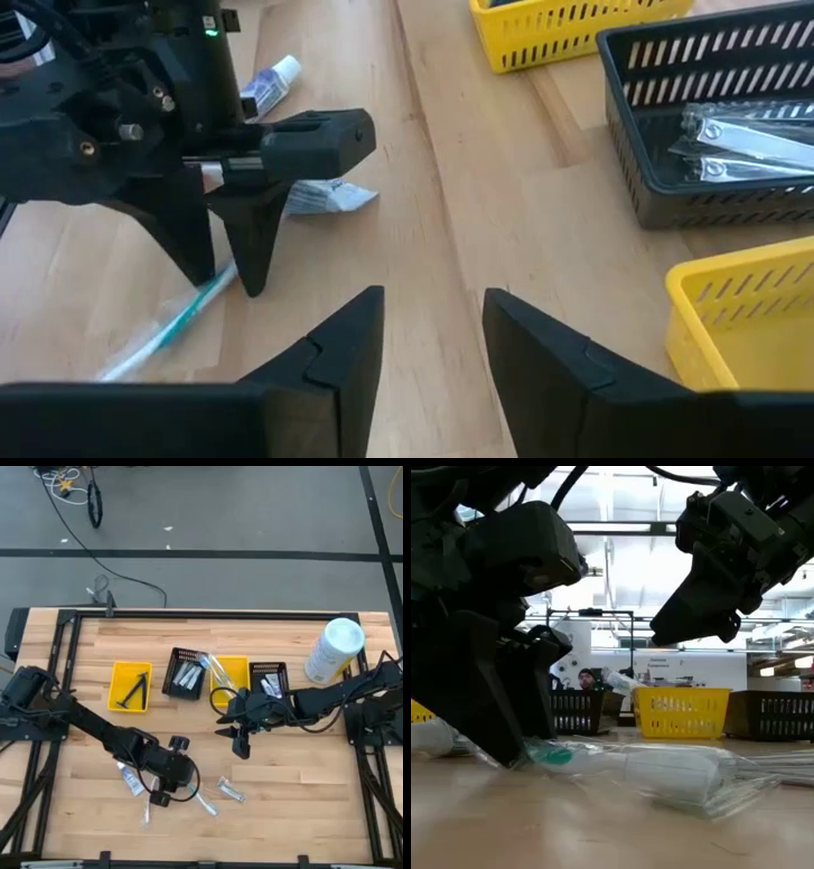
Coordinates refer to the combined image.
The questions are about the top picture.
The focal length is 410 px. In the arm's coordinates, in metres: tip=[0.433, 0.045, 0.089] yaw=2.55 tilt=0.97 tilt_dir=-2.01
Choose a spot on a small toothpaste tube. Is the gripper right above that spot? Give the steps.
Small toothpaste tube: pixel (271, 83)
Where the gripper would land: (471, 392)
Error right in the picture ≈ -0.132 m
Error up in the picture ≈ 0.229 m
Picture right, in the arm's axes = (cos(yaw), sin(yaw)) = (cos(2.55), sin(2.55)) = (-0.830, 0.558)
Picture up, in the arm's axes = (-sin(yaw), cos(yaw)) = (-0.558, -0.830)
Move = error right × picture right + error up × picture up = -0.132 × (-0.830, 0.558) + 0.229 × (-0.558, -0.830) = (-0.018, -0.264) m
Goal = tip + move = (0.433, 0.045) + (-0.018, -0.264) = (0.415, -0.219) m
Length of the move = √((-0.018)² + (-0.264)²) = 0.265 m
Lined up (within 0.02 m)? 0.265 ≥ 0.02, so no
